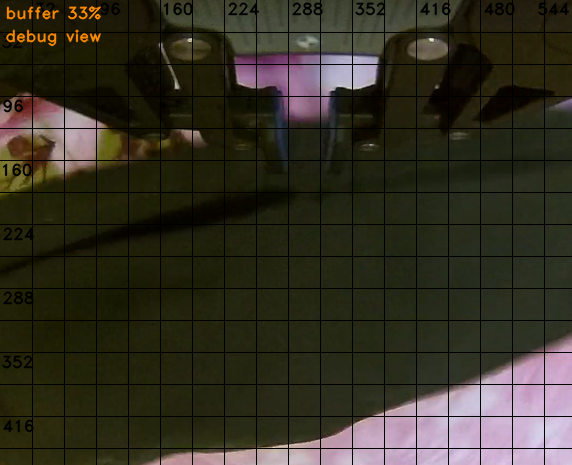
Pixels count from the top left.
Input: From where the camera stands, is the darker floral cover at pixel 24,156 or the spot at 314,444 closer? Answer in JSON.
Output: {"answer": "darker floral cover at pixel 24,156"}
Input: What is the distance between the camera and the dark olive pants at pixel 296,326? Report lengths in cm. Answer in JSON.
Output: {"answer_cm": 20.6}
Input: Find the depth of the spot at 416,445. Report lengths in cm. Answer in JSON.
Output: {"answer_cm": 30.2}
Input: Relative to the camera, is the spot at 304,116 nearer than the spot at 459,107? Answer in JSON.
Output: {"answer": false}
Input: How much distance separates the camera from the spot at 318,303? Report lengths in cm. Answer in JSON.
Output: {"answer_cm": 20.5}
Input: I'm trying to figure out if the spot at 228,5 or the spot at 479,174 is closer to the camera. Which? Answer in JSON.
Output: {"answer": "spot at 228,5"}
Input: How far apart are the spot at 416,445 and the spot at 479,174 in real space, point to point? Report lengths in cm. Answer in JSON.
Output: {"answer_cm": 24.5}
